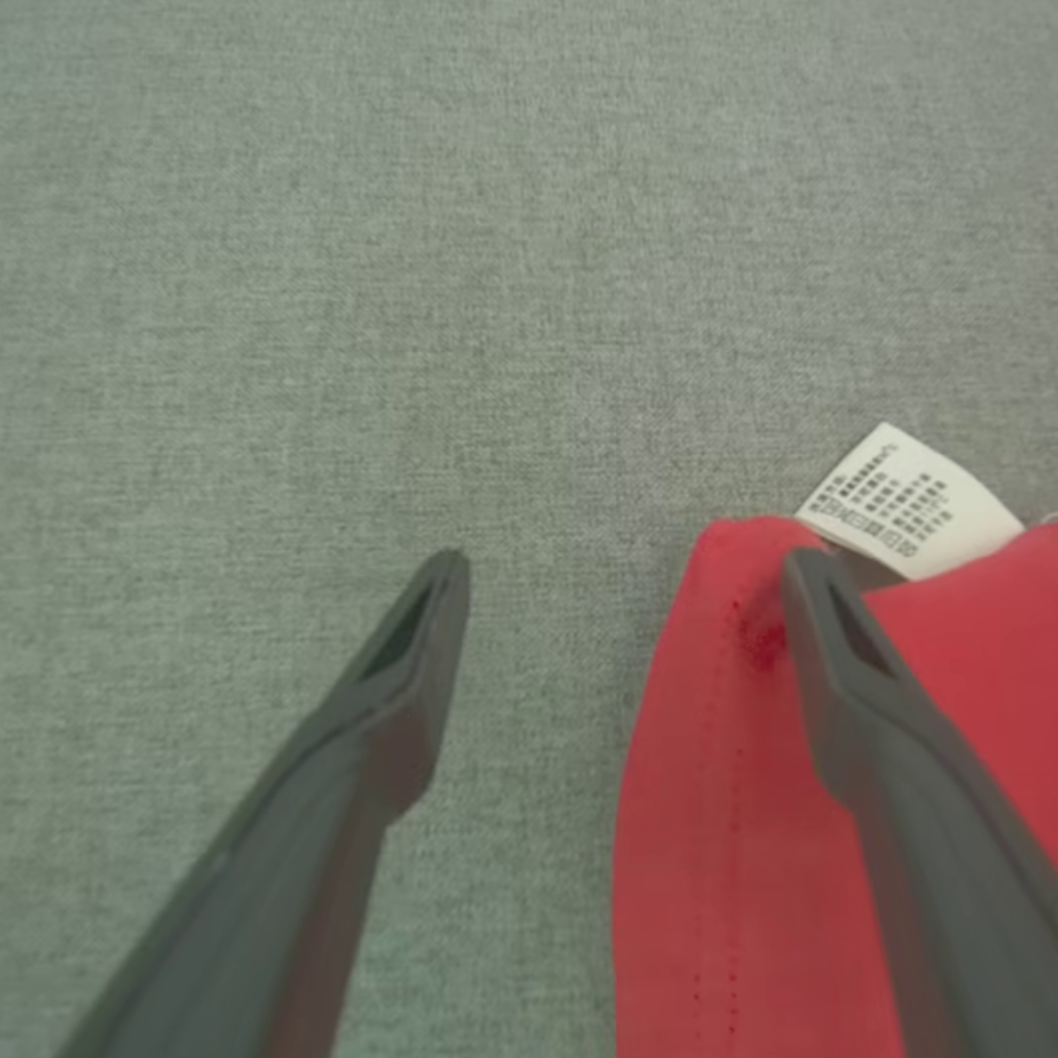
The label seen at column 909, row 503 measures 3.0 centimetres across.
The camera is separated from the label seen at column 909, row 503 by 13.8 centimetres.
